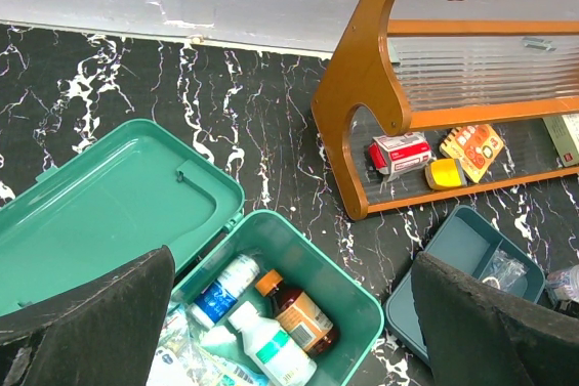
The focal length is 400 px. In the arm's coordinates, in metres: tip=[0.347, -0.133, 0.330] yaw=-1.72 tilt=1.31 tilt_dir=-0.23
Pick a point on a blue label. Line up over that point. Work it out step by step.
Blue label: pixel (214, 301)
Going straight down, the gripper lands at: (209, 344)
Gap right in the image ≈ 0.000 m
Gap up in the image ≈ 0.040 m
Image right, in the arm's axes = (cos(yaw), sin(yaw)) = (cos(-1.72), sin(-1.72)) = (-0.149, -0.989)
Image up, in the arm's axes = (-sin(yaw), cos(yaw)) = (0.989, -0.149)
Move = gap right × image right + gap up × image up = 0.000 × (-0.149, -0.989) + 0.040 × (0.989, -0.149) = (0.040, -0.006) m
New position = tip + move = (0.347, -0.133) + (0.040, -0.006) = (0.387, -0.139) m
Distance to move = √(0.040² + (-0.006)²) = 0.040 m
Lined up before moving (within 0.02 m)? 0.040 ≥ 0.02, so no
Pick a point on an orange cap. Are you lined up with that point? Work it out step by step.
Orange cap: pixel (272, 279)
Going straight down, the gripper lands at: (209, 344)
Gap right in the image ≈ 0.058 m
Gap up in the image ≈ 0.066 m
Image right, in the arm's axes = (cos(yaw), sin(yaw)) = (cos(-1.72), sin(-1.72)) = (-0.149, -0.989)
Image up, in the arm's axes = (-sin(yaw), cos(yaw)) = (0.989, -0.149)
Move = gap right × image right + gap up × image up = 0.058 × (-0.149, -0.989) + 0.066 × (0.989, -0.149) = (0.057, -0.067) m
New position = tip + move = (0.347, -0.133) + (0.057, -0.067) = (0.404, -0.200) m
Distance to move = √(0.057² + (-0.067)²) = 0.088 m
Lined up (within 0.02 m)? 0.088 ≥ 0.02, so no
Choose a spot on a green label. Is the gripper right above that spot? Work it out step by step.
Green label: pixel (269, 350)
Going straight down, the gripper lands at: (209, 344)
Gap right in the image ≈ 0.056 m
Gap up in the image ≈ -0.007 m
Image right, in the arm's axes = (cos(yaw), sin(yaw)) = (cos(-1.72), sin(-1.72)) = (-0.149, -0.989)
Image up, in the arm's axes = (-sin(yaw), cos(yaw)) = (0.989, -0.149)
Move = gap right × image right + gap up × image up = 0.056 × (-0.149, -0.989) + (-0.007) × (0.989, -0.149) = (-0.015, -0.054) m
New position = tip + move = (0.347, -0.133) + (-0.015, -0.054) = (0.332, -0.187) m
Distance to move = √((-0.015)² + (-0.054)²) = 0.056 m
Lined up (within 0.02 m)? 0.056 ≥ 0.02, so no
